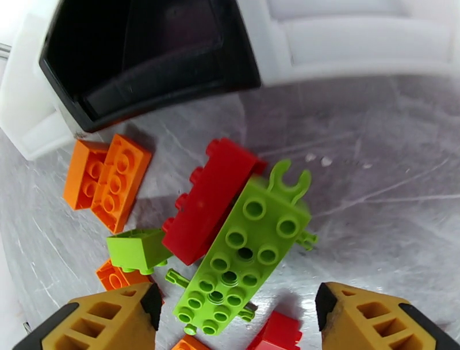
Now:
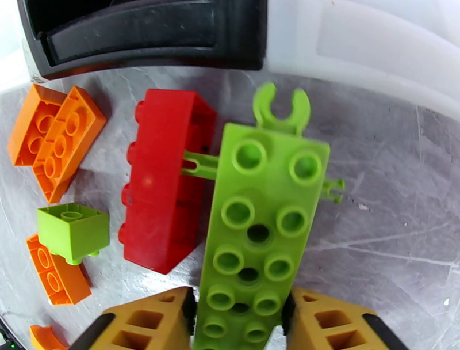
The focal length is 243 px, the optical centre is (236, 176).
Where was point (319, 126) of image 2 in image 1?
[316, 115]
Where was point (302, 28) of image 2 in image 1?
[277, 51]
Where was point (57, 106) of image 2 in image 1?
[104, 153]
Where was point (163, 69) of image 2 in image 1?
[187, 104]
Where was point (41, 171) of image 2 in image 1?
[99, 210]
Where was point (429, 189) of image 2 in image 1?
[419, 137]
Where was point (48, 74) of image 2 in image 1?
[91, 128]
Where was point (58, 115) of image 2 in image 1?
[106, 160]
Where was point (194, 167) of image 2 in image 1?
moved
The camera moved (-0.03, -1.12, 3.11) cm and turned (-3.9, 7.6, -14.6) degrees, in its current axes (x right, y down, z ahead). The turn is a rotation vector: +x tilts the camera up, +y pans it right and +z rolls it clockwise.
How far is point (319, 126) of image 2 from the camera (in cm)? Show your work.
In image 1: (316, 115)
Lens distortion: too large to triangulate
Depth by eye ≈ 9.7 cm
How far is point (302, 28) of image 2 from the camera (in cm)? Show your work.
In image 1: (277, 51)
Lens distortion: too large to triangulate
Depth by eye ≈ 5.8 cm
